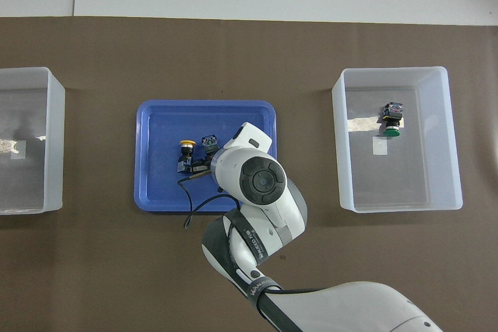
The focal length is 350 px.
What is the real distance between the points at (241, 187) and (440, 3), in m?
0.84
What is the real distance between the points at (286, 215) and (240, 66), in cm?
49.1
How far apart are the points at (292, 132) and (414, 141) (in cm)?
30.8
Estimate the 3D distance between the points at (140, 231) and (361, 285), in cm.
56.2
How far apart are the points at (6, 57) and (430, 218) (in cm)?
114.0
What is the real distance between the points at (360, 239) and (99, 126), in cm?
69.7
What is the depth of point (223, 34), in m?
0.93
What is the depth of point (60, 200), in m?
0.84
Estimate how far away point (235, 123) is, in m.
0.89
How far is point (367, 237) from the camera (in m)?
0.86
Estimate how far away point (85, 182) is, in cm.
86.4
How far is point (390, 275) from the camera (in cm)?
84.9
